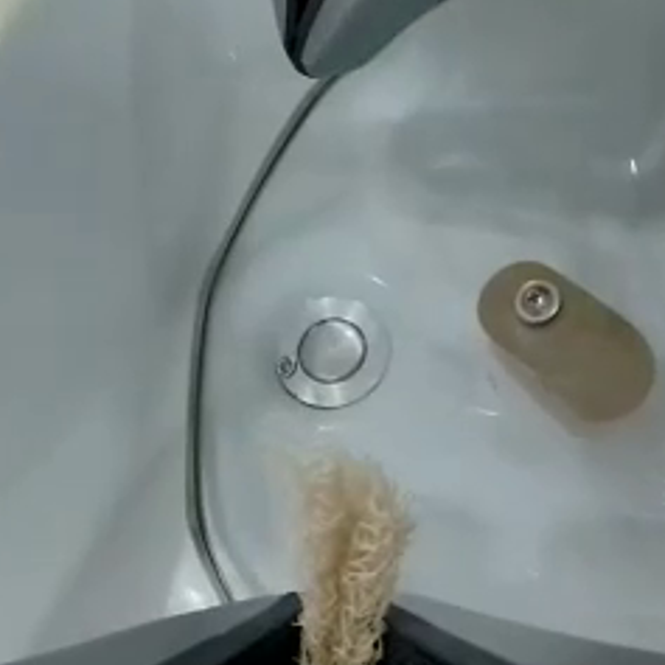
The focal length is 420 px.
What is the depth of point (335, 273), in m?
0.221
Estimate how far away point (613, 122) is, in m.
0.174
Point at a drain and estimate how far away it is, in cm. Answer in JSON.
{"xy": [335, 349], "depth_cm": 21.2}
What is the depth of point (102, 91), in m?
0.147
